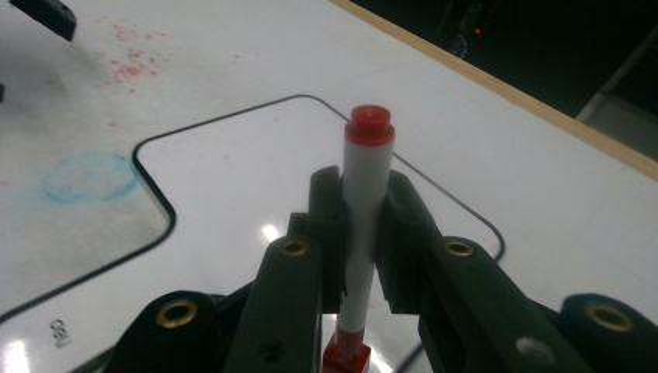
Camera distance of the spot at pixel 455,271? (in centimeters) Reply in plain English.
6.3 centimeters, roughly.
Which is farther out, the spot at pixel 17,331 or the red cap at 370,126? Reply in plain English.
The spot at pixel 17,331 is further.
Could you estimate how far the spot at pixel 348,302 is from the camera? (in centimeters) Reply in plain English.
I'd estimate 10.2 centimeters.
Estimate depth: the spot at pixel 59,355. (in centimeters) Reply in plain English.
13.1 centimeters or so.
